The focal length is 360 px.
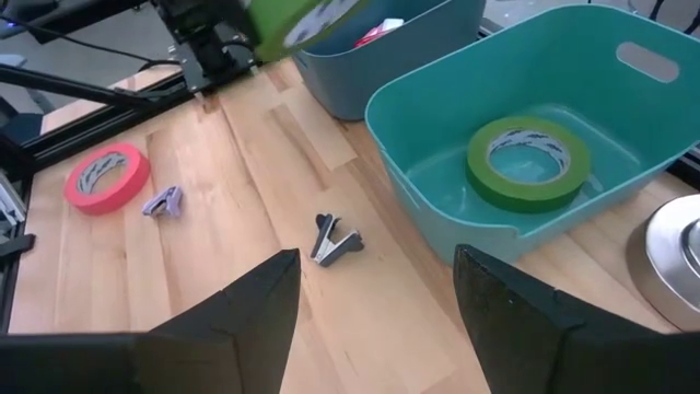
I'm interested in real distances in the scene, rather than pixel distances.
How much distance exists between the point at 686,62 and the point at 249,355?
0.420 metres

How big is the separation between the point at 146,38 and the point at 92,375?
290.9 centimetres

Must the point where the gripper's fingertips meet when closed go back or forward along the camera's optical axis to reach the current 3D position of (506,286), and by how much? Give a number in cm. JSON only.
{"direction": "back", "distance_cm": 3.3}

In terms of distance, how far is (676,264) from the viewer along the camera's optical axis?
10.79 inches

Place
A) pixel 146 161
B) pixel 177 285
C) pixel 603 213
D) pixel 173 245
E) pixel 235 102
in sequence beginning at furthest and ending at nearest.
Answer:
pixel 235 102 > pixel 146 161 > pixel 173 245 > pixel 177 285 > pixel 603 213

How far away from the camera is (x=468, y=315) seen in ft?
0.309

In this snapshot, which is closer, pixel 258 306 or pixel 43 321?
pixel 258 306

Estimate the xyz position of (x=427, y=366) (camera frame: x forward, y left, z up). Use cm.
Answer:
(30.1, -6.9, -14.3)

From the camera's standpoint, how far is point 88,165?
1.770 ft

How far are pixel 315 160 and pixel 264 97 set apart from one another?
185 mm

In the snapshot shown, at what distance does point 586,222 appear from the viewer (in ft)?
1.125

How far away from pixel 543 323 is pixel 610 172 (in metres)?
0.392

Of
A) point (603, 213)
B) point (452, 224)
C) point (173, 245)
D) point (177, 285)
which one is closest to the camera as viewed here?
point (452, 224)

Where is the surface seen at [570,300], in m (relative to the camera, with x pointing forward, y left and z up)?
(0.069, -0.044, -0.020)

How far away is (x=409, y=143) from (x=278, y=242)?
0.186 metres

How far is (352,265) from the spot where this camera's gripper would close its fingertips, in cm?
26.7

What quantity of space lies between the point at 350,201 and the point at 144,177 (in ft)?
1.046

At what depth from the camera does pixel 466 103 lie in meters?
0.392

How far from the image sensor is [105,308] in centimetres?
40.5

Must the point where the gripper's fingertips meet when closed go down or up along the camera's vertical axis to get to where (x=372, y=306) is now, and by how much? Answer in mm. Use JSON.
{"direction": "down", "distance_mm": 85}

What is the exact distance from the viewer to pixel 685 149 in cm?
28.3

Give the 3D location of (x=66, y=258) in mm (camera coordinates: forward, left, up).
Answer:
(463, 371, -79)

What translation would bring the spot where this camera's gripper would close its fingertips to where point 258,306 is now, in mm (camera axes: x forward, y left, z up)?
(-42, 27, -2)

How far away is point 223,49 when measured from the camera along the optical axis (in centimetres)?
61.1

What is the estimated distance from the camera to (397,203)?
15.91 inches

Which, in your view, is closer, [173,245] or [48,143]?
[173,245]

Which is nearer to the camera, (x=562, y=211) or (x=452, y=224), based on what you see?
(x=452, y=224)
